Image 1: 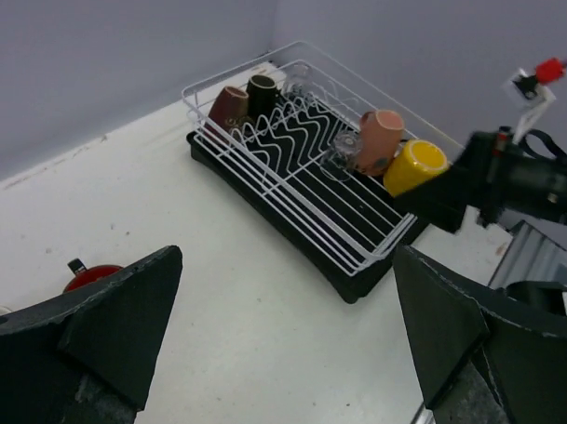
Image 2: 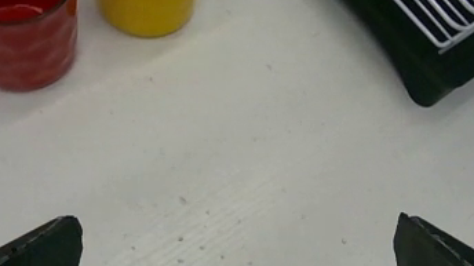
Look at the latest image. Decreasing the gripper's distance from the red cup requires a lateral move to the left.
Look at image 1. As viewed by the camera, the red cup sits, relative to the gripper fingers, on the left.
